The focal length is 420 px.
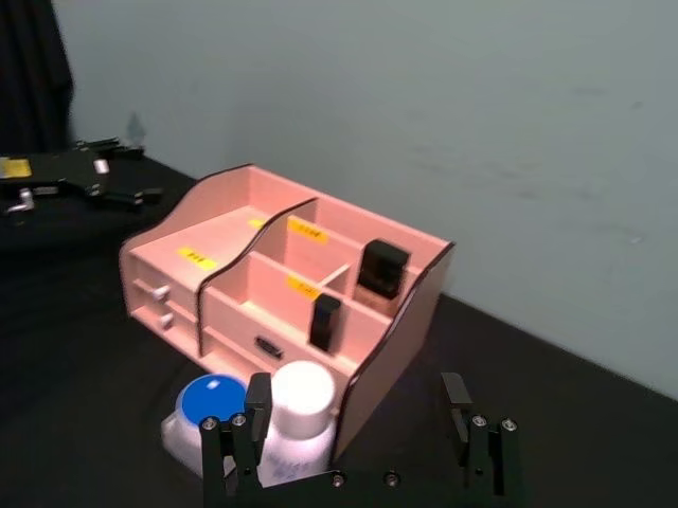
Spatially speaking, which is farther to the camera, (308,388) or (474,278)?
(474,278)

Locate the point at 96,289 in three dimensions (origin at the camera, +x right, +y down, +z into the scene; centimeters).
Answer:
(-28.2, 4.1, 48.9)

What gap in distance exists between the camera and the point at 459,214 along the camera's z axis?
1.809 feet

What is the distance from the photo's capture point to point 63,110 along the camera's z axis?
38.71 inches

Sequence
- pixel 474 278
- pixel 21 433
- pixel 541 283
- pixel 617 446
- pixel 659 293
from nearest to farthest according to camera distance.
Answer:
pixel 21 433 → pixel 617 446 → pixel 659 293 → pixel 541 283 → pixel 474 278

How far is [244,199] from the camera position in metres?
0.54

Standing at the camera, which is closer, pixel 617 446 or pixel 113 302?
pixel 617 446

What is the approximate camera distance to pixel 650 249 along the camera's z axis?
445 millimetres

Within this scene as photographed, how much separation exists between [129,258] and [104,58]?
650 mm

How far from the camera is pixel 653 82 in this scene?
0.39 metres

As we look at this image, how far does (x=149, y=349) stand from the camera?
41.8cm

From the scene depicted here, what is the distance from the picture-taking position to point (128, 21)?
772 millimetres

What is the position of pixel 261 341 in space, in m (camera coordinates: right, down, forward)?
(-0.064, 0.074, 0.354)

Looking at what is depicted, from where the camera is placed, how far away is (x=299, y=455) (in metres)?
0.23

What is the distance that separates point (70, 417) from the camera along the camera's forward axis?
0.34 metres

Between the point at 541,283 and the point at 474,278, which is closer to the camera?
the point at 541,283

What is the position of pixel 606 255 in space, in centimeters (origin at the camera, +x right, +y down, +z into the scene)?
(30.8, 0.1, 47.1)

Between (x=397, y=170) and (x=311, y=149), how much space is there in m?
0.15

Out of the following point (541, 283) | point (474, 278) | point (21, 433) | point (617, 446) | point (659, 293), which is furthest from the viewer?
point (474, 278)

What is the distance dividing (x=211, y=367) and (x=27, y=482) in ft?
0.51

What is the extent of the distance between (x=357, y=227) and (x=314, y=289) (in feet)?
0.39

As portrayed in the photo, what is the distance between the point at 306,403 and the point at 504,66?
16.70 inches

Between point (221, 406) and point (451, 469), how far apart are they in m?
0.20
